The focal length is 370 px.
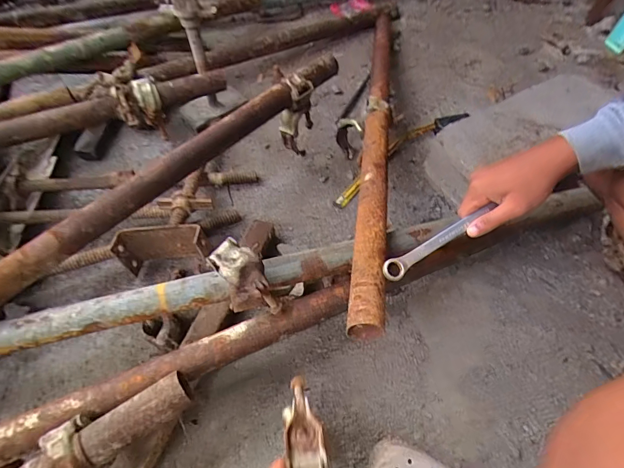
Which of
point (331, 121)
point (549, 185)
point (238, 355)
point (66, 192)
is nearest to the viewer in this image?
point (549, 185)

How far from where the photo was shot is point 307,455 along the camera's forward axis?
0.46 meters

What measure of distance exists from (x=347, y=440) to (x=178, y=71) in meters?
0.89

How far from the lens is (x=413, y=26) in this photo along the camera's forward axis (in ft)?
4.06

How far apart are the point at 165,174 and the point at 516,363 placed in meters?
0.65

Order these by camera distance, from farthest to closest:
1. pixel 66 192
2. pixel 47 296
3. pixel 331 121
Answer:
1. pixel 331 121
2. pixel 66 192
3. pixel 47 296

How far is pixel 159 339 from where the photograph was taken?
600 millimetres

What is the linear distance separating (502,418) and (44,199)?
0.97 m

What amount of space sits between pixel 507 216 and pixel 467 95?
70.0 centimetres

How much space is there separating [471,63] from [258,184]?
29.64 inches

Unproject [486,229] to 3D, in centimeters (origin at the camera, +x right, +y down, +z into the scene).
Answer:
(21.0, -0.5, 44.8)

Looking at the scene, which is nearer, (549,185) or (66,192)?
(549,185)

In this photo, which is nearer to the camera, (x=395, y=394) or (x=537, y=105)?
(x=395, y=394)

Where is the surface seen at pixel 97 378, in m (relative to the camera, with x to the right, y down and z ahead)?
(-0.359, 0.242, 0.625)

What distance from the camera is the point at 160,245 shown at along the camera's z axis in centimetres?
69.4

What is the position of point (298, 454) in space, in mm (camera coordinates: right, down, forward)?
(-17, 272, 461)

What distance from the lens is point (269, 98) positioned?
2.292 feet

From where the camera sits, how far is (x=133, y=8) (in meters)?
1.13

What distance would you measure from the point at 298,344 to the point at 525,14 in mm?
1315

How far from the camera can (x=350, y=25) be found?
121.0cm

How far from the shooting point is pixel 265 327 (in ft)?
1.79

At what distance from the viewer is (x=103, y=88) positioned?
0.75 meters

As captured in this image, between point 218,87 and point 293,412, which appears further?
point 218,87
